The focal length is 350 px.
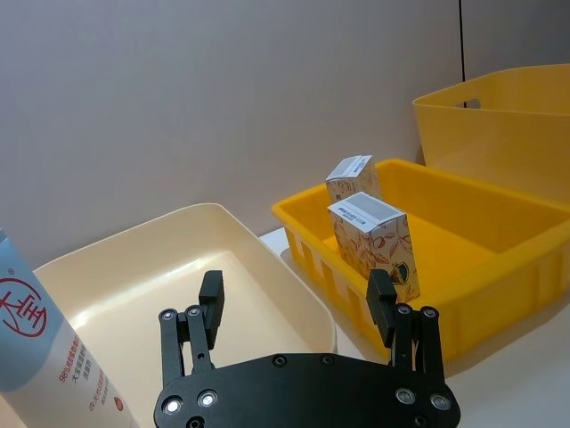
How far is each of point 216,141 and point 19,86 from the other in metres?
0.212

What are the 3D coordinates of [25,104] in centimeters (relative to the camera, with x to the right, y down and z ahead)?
(-27.2, -11.7, 36.5)

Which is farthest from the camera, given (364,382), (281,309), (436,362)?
(281,309)

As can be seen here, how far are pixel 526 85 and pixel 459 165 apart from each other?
0.668ft

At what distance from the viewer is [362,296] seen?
0.240 m

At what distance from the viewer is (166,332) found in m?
0.151

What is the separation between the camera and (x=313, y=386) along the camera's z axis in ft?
0.380

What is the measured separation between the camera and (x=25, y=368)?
181 millimetres

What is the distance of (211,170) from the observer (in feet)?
1.510

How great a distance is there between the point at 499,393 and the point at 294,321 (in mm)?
158

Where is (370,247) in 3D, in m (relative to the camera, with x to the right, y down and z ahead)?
(0.062, 0.023, 0.252)

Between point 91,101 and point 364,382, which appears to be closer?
point 364,382

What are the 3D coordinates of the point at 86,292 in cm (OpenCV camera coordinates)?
(-24.4, 9.4, 43.0)

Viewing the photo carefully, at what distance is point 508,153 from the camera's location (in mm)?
382

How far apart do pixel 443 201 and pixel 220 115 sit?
284 millimetres

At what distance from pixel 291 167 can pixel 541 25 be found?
1.626 feet

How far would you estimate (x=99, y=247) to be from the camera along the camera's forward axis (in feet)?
1.402

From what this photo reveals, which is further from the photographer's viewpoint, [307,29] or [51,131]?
[307,29]

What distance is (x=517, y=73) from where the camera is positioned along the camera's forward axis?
538mm

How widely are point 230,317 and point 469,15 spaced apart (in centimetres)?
55.9

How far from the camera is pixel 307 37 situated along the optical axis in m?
0.450

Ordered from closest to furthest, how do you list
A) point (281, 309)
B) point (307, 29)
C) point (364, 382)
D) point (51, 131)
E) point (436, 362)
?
point (364, 382) < point (436, 362) < point (281, 309) < point (51, 131) < point (307, 29)
